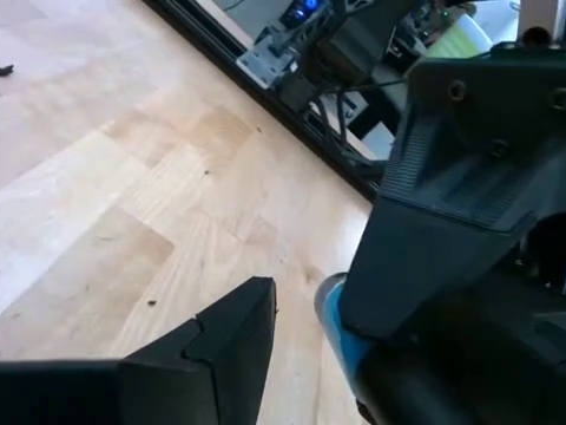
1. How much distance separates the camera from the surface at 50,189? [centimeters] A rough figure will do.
24 cm.
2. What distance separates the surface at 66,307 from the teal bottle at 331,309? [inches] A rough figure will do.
7 in.
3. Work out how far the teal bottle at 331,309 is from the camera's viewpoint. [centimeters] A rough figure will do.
8 cm.
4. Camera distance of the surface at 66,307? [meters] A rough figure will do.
0.20 m.
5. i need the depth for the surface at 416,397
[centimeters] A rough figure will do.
7 cm.
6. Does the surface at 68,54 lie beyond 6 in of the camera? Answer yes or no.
Yes.
